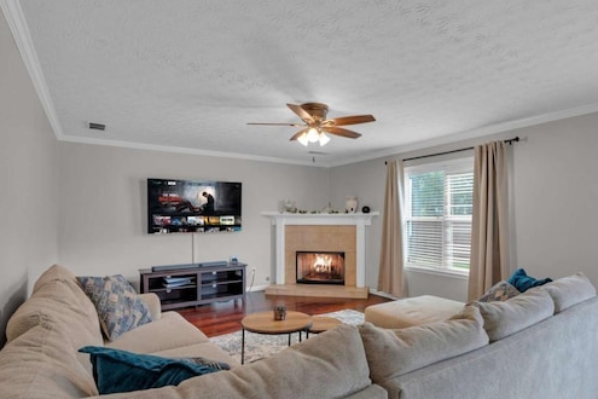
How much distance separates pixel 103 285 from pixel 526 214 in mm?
4127

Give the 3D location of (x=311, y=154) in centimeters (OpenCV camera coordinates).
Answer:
(22, -74, 593)

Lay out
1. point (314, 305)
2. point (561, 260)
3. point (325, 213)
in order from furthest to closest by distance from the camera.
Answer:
point (325, 213) > point (314, 305) > point (561, 260)

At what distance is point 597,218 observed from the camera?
3.17 meters

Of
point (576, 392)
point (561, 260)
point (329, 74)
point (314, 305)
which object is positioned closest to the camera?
point (576, 392)

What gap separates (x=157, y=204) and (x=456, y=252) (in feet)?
13.8

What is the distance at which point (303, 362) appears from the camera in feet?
3.39

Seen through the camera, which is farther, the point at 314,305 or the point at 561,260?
the point at 314,305

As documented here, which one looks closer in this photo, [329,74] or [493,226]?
[329,74]

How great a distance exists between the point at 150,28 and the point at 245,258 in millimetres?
4303

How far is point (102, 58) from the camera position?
8.37 ft

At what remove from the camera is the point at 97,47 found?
240 centimetres

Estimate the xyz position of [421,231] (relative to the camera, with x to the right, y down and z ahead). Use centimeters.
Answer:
(181, 48, 505)

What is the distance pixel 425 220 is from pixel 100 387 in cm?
462

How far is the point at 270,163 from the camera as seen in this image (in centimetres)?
631

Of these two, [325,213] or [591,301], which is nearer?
[591,301]

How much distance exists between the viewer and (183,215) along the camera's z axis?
5.37 m

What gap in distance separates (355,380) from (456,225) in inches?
158

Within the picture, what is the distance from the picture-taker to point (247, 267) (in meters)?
5.94

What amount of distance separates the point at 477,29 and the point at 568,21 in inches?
18.5

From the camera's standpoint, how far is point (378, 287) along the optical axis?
554 cm

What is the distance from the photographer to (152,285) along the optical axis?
16.6 ft

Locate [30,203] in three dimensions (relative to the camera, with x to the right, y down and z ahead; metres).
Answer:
(-1.88, 0.04, 2.66)
